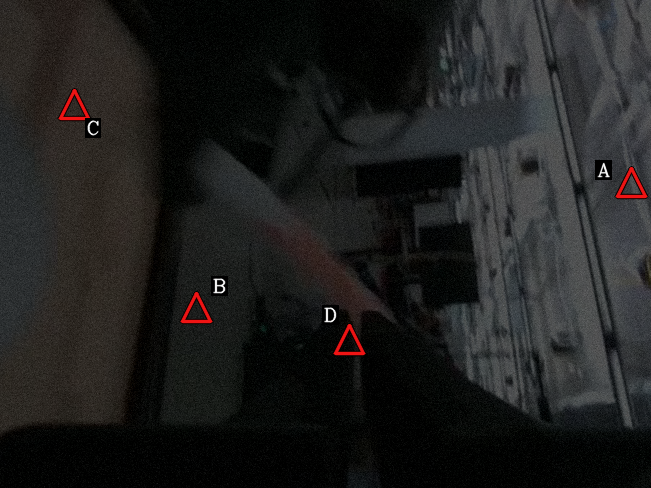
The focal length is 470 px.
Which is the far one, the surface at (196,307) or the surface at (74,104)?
surface at (196,307)

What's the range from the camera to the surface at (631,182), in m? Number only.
3.71

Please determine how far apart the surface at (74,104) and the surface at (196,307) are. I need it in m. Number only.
2.00

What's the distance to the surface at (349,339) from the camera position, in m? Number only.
0.09

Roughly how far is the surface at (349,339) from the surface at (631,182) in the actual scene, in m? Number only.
4.36

